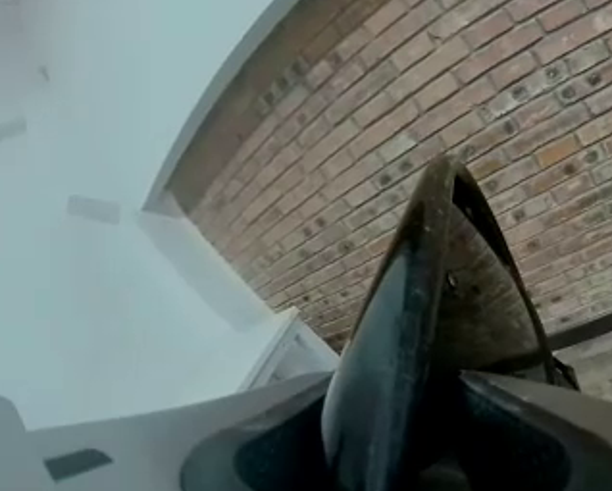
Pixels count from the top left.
(1) need distance the red brick wall seen at (587, 99) to the surface at (193, 357)
In millimetres, please.
Solution: Around 1531mm
(2) Which is more close to camera, the surface at (193, 357) or the surface at (370, 110)?
Solution: The surface at (370, 110)
(3) Find the distance between the red brick wall seen at (587, 99) and the camera. In millimetres, please.
Solution: Around 402mm
(4) hey which is further back, the surface at (358, 264) or the surface at (378, 52)
Solution: The surface at (358, 264)
